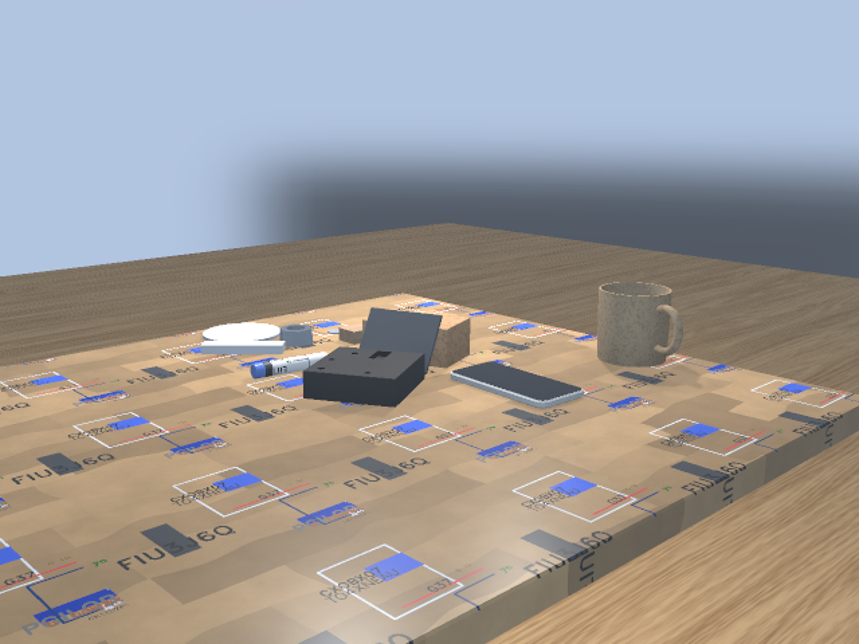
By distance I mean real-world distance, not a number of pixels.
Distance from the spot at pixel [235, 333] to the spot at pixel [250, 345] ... 10 centimetres
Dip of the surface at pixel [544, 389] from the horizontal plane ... 0 degrees
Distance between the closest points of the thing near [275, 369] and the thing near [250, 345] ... 7 centimetres
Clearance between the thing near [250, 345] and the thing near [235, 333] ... 2 centimetres
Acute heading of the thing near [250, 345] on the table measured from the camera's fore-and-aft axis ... 90 degrees
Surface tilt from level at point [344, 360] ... 0 degrees
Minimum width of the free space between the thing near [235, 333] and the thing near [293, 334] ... 2 centimetres
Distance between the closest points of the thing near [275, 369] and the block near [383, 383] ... 2 centimetres
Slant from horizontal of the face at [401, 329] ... 55 degrees
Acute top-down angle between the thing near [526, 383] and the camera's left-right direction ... 49 degrees
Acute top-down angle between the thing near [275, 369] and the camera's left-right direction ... 34 degrees
